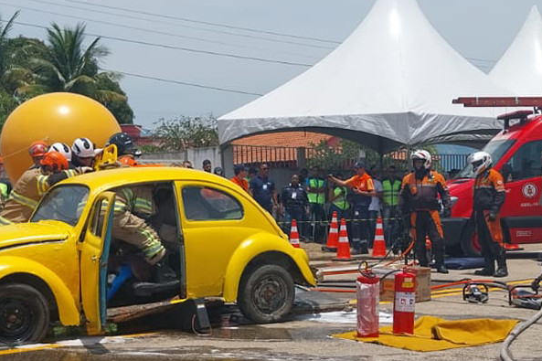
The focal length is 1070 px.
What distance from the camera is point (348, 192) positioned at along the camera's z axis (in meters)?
22.5

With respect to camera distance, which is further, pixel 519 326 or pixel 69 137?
pixel 69 137

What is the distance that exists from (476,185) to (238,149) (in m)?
13.7

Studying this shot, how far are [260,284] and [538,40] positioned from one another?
2344 cm

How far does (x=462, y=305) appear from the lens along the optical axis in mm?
11984

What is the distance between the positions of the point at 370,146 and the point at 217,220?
16423 millimetres

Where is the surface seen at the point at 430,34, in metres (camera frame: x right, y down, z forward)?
(3.75, -3.43, 25.90)

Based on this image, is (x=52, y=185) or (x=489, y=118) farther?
(x=489, y=118)

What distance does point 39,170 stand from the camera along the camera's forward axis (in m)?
11.2

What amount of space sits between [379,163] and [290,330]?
713 inches

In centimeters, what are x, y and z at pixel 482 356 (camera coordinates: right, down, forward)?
(169, 142, 871)

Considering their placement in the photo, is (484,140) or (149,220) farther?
(484,140)

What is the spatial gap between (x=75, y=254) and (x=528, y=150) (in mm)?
10502

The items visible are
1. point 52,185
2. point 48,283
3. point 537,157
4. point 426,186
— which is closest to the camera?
point 48,283

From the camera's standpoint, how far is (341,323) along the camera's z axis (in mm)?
10509

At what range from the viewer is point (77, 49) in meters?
48.6

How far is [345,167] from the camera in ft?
92.3

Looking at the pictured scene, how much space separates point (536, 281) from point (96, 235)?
5.43 metres

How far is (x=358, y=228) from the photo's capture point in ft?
71.2

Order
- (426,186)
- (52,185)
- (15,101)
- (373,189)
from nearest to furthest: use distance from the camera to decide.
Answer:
(52,185) → (426,186) → (373,189) → (15,101)

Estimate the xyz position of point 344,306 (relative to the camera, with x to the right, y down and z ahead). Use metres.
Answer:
(0.79, 1.37, 11.73)

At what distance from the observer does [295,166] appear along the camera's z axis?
27571 millimetres

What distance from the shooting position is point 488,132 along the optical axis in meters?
24.6
